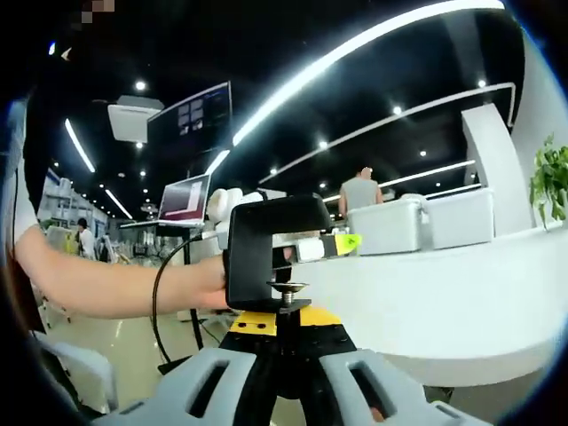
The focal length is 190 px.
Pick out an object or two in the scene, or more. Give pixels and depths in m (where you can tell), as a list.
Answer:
- black C-clamp fixture (265,248): 0.124 m
- counter (462,284)

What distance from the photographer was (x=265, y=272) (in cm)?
12.1

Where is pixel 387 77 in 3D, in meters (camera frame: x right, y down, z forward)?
(1.355, -1.946, 1.895)

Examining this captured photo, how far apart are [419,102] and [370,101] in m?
0.895

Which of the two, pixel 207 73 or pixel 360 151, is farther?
pixel 360 151

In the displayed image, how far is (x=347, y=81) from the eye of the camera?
2118mm

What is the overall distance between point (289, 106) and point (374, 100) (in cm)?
139.9

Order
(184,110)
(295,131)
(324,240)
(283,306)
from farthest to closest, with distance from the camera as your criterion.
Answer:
1. (295,131)
2. (184,110)
3. (324,240)
4. (283,306)

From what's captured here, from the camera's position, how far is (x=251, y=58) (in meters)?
1.717

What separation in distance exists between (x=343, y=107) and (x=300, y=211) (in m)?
3.252

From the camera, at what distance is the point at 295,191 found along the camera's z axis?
5.662 meters

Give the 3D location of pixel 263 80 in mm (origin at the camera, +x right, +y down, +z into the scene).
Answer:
(-415, -1880, 2133)

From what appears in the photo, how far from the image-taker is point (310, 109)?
9.218ft

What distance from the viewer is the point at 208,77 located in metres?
1.863

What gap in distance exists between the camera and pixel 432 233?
0.726m

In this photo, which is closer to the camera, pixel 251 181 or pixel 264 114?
pixel 264 114

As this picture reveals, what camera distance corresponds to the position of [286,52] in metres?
1.674

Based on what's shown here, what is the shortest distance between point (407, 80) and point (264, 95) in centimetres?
221.4
